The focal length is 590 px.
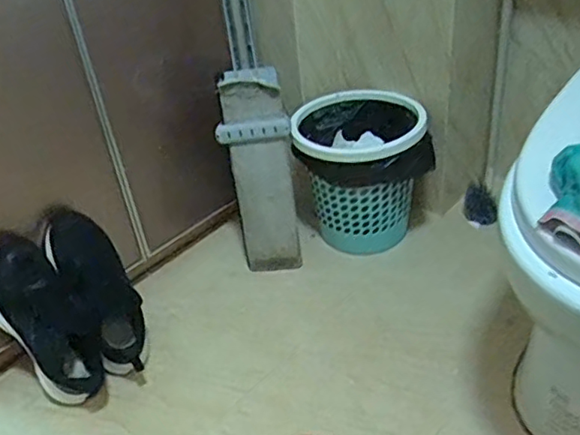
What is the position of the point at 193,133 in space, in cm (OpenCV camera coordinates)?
(-18.6, -16.4, 116.7)

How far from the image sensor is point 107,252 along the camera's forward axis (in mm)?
1063

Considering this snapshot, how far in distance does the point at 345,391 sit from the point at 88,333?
445mm

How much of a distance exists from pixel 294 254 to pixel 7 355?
55.3cm

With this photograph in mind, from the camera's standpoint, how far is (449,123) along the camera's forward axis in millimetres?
1212

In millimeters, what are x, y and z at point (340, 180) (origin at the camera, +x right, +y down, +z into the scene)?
(97, -71, 1137)

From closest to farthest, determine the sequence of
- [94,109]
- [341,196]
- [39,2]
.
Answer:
[39,2]
[94,109]
[341,196]

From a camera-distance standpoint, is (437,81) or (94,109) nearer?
(94,109)

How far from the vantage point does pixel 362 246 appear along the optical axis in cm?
121.9

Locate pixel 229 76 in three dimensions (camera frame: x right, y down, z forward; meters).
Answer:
(-0.109, -0.256, 1.093)

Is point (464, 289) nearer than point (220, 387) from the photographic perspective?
No

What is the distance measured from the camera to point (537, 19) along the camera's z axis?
1.15m

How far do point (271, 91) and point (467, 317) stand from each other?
21.80 inches

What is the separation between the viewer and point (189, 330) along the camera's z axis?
1.13 m

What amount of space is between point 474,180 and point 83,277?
0.80m

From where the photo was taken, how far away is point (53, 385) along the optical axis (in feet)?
3.25

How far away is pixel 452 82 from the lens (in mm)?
1165

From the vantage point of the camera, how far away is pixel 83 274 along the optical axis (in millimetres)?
1039

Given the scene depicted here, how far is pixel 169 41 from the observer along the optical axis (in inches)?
44.09

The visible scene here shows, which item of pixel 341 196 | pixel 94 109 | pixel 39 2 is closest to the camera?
pixel 39 2

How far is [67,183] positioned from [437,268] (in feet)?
2.44

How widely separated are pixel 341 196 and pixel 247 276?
0.862ft

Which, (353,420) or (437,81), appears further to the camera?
(437,81)
